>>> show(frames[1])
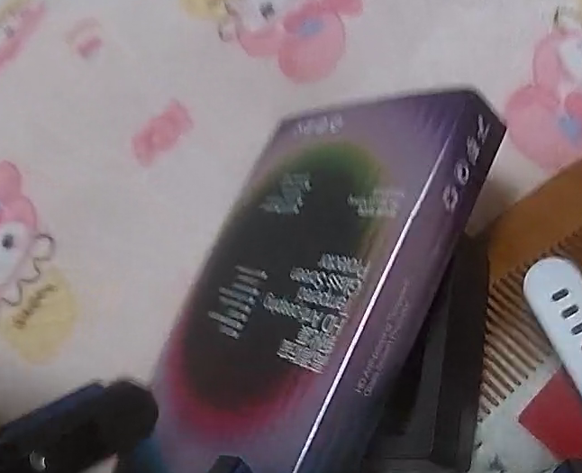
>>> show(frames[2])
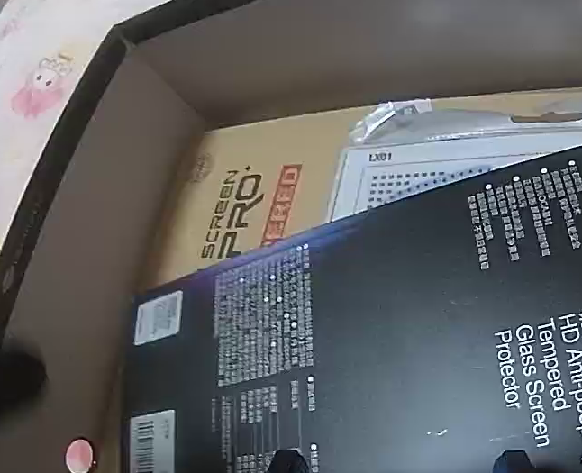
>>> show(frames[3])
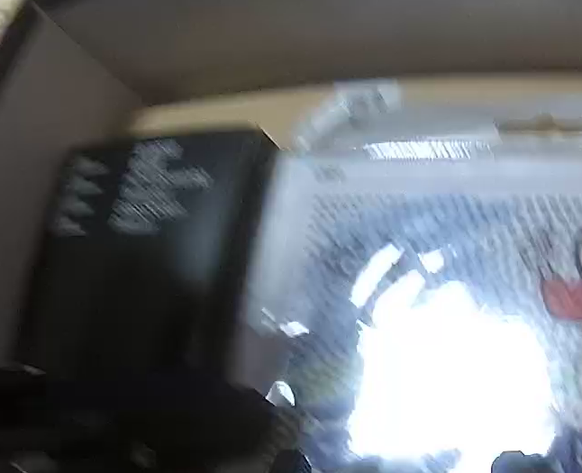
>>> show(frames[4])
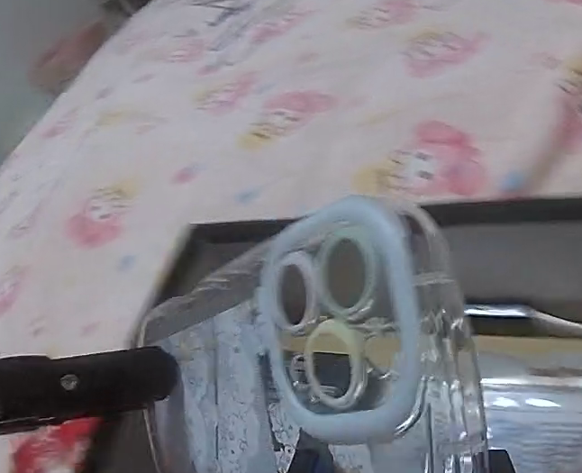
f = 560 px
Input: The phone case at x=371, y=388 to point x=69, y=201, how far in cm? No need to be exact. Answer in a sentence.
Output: A string stretched from the phone case at x=371, y=388 to point x=69, y=201 would measure 60 centimeters.
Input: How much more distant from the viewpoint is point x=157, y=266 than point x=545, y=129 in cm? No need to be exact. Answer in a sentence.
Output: How much farther point x=157, y=266 is than point x=545, y=129 from the camera: 13 centimeters.
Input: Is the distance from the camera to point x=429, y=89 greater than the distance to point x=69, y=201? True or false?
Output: False
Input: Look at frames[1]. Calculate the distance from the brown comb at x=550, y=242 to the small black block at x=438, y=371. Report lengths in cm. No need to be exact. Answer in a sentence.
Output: The 3D distance between the brown comb at x=550, y=242 and the small black block at x=438, y=371 comes to 6 centimeters.
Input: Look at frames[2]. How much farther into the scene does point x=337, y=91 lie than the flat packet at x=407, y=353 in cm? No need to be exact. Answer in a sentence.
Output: Measured from the camera, point x=337, y=91 sits behind the flat packet at x=407, y=353 by 12 centimeters.
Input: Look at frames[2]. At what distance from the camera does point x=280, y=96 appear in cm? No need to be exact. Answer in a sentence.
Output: The distance from the camera to point x=280, y=96 is 28 centimeters.
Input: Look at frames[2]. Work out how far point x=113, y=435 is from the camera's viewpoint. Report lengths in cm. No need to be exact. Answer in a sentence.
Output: The camera sees point x=113, y=435 at a depth of 24 centimeters.
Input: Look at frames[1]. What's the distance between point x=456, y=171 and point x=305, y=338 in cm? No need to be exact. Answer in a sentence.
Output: In the real scene, point x=456, y=171 and point x=305, y=338 are separated by 6 centimeters, point to point.
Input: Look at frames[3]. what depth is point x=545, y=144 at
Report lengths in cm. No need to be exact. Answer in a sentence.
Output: Point x=545, y=144 sits 15 centimeters from the camera.
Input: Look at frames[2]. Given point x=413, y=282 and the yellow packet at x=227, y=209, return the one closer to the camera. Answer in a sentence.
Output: Depth-wise, of point x=413, y=282 and the yellow packet at x=227, y=209, the nearer is point x=413, y=282.
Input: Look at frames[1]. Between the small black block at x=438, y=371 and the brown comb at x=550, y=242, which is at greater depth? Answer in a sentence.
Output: Between the small black block at x=438, y=371 and the brown comb at x=550, y=242, the one lying at greater depth is the brown comb.
